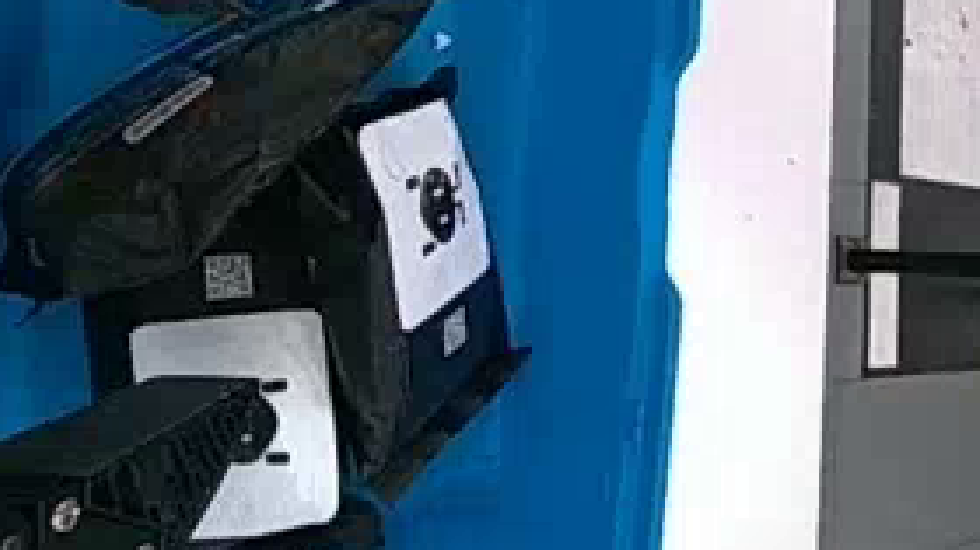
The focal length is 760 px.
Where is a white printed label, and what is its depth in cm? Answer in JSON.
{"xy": [414, 159], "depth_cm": 24.0}
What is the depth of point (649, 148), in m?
0.276
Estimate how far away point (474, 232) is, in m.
0.270
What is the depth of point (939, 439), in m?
1.734
